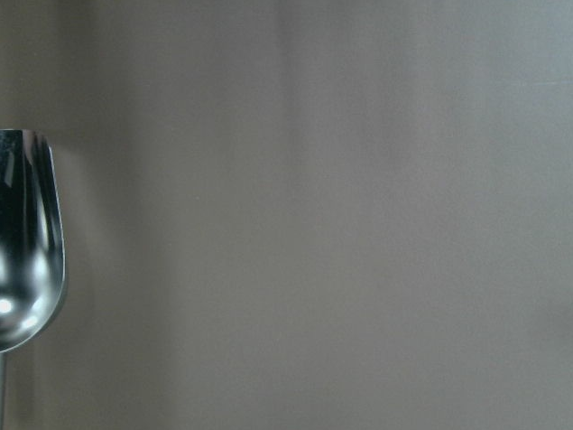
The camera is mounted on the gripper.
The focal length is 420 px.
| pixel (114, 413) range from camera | 12.4 inches |
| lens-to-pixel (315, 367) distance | 12.5 inches |
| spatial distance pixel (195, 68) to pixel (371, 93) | 5.0 inches |
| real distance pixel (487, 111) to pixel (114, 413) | 14.1 inches |
